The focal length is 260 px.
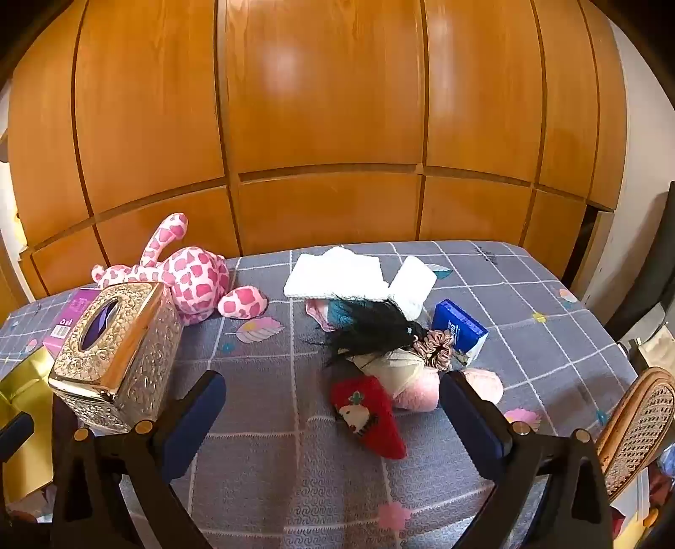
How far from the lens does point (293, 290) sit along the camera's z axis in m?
0.255

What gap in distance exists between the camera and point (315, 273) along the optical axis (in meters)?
0.275

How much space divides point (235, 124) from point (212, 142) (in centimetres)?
5.3

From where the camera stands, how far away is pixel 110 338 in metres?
0.182

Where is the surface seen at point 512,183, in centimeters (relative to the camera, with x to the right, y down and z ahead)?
(45.2, -27.9, 49.1)

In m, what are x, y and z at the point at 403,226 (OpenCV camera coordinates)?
(0.157, -0.150, 0.541)

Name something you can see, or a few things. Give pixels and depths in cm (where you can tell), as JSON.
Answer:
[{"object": "blue tissue pack", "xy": [460, 330], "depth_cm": 27.0}, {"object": "grey checked tablecloth", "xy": [527, 286], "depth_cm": 39.8}, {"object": "wicker chair", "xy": [637, 427]}, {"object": "pink scrunchie", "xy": [439, 344], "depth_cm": 24.7}]

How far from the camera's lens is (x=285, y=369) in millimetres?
288

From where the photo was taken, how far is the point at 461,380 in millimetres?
89

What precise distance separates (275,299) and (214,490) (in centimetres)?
28.0

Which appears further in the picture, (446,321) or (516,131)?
(516,131)

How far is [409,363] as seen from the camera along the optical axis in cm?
23.1

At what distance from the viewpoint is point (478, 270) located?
1.451 ft

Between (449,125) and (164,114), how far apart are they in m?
0.561

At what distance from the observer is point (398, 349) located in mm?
238

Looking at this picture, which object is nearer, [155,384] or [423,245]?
[155,384]

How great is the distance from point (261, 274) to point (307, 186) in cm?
19.0

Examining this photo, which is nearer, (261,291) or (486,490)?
(486,490)
